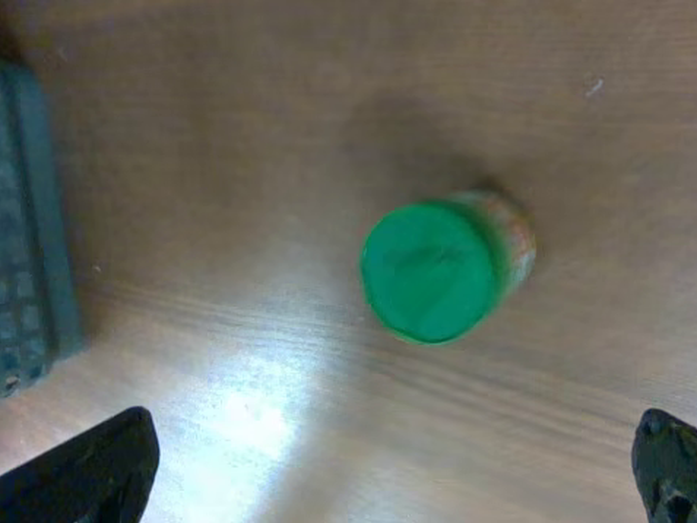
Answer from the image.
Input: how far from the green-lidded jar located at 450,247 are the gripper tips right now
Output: 121 mm
